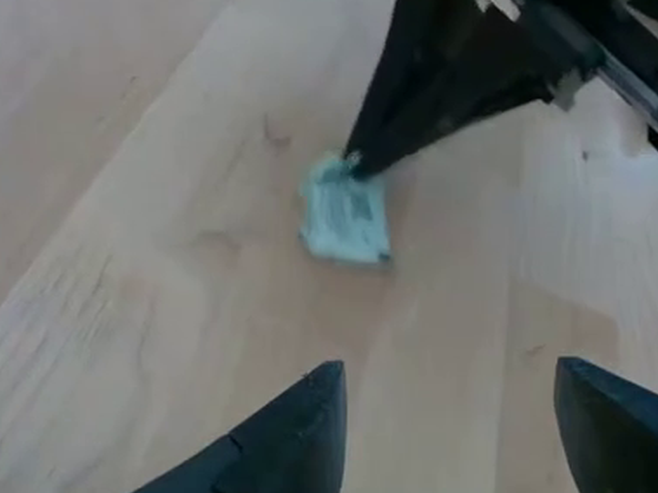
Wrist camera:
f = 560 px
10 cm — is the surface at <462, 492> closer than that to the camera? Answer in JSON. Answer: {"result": false}
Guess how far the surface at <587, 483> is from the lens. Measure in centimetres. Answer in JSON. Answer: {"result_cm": 8.5}
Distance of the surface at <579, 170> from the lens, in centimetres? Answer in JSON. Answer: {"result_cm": 25.4}
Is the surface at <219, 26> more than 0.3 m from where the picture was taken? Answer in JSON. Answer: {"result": false}
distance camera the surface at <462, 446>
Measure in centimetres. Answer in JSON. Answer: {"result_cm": 15.8}
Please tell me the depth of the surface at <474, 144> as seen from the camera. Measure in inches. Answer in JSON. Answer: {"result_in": 9.5}
